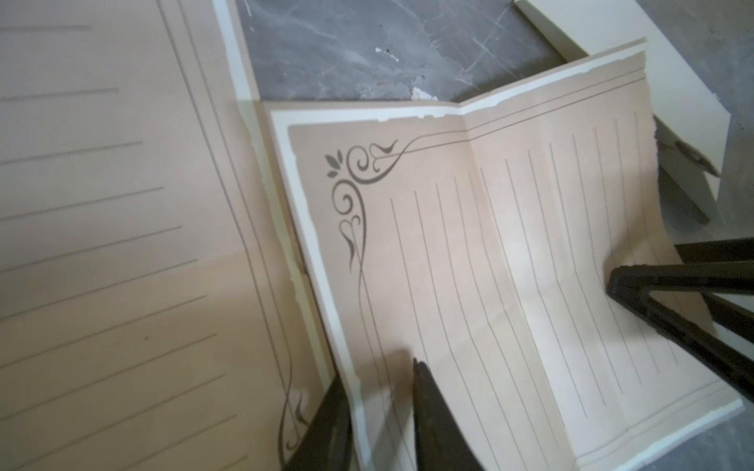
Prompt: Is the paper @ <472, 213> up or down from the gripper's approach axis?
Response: Move up.

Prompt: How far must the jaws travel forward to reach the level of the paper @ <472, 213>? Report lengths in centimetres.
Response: Roughly 4.7cm.

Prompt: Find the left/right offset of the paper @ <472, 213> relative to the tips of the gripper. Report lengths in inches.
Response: About 1.7in to the right.

